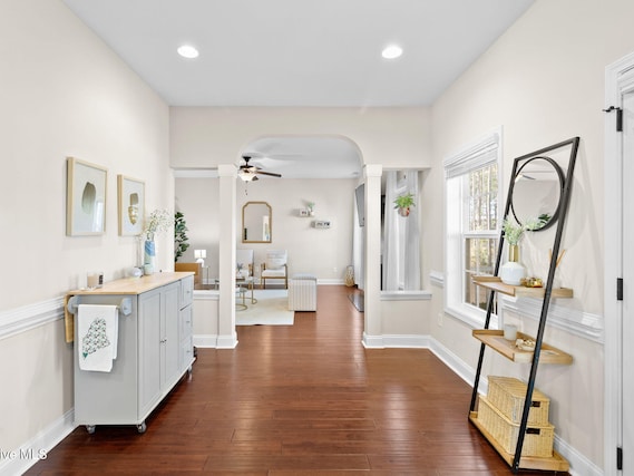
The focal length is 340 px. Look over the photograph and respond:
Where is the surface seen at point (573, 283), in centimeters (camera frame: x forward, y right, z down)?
(206, 147, 26)

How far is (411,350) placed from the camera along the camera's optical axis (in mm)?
4129

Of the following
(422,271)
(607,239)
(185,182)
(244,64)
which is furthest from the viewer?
(185,182)

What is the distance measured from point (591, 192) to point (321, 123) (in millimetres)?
2846

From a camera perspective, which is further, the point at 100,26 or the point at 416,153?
the point at 416,153

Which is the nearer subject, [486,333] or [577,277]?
[577,277]

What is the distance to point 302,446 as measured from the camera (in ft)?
7.31

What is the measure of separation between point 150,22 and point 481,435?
3753 mm

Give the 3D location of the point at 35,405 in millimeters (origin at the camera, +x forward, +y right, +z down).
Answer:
(1997, -1698, 1005)

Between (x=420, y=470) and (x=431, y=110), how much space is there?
3.65 metres

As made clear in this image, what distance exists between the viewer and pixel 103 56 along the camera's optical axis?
269 cm

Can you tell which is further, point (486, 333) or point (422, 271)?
point (422, 271)

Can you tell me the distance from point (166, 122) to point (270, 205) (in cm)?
518

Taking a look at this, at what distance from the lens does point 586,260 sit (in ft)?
6.42

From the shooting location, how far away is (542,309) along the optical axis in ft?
6.97

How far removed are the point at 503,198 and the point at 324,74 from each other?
76.6 inches

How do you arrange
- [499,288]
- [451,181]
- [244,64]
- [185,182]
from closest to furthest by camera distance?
1. [499,288]
2. [244,64]
3. [451,181]
4. [185,182]

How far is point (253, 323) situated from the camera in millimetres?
5234

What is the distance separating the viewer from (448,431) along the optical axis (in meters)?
2.45

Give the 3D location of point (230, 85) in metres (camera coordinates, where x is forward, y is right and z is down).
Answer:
(3.50, -0.90, -1.57)

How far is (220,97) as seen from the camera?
3.80 m

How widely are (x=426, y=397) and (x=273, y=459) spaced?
1.47m

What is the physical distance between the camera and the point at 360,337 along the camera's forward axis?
4.61m
